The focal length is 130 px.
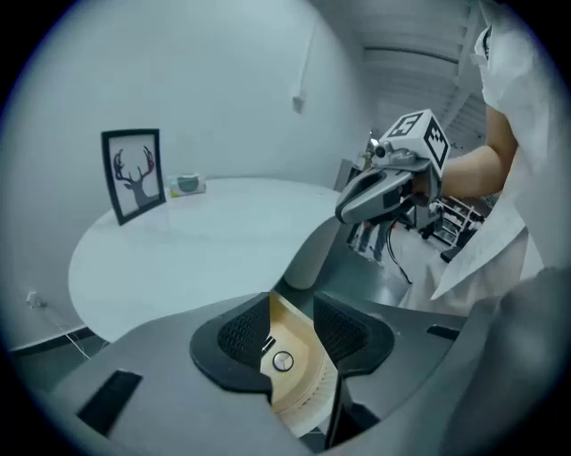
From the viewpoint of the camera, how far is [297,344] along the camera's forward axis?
289 mm

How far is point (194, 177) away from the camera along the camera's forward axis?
1.244ft

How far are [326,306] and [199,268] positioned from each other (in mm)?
187

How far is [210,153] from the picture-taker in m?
0.532

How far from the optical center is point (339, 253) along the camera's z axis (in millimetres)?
1626

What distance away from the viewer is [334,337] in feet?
0.227

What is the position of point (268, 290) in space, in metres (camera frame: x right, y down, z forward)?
(-0.029, 0.088, 0.177)

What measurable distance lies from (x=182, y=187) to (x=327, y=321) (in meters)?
0.495

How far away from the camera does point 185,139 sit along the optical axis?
0.421 m

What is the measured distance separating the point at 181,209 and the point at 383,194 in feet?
1.408

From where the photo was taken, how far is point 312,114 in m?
0.840

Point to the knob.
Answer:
(283, 361)

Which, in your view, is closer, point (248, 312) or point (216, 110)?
point (248, 312)

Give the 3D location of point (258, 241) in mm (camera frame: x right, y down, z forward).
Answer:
(-61, 29, 266)

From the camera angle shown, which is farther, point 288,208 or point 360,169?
point 360,169

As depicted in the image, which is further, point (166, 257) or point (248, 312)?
point (166, 257)

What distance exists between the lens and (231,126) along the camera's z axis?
0.533 meters

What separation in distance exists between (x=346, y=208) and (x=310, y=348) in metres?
0.360
